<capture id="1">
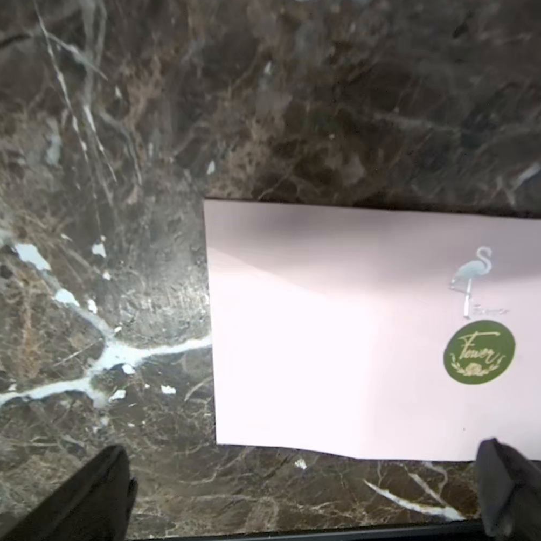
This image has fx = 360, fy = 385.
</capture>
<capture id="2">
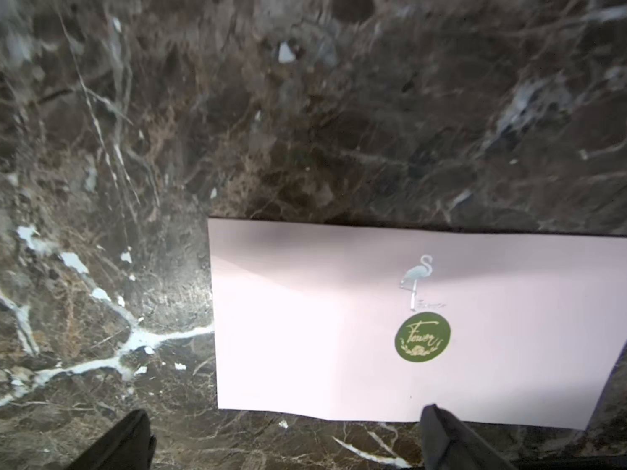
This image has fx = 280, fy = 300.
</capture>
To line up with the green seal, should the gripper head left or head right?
right
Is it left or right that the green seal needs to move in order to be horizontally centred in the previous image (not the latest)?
left
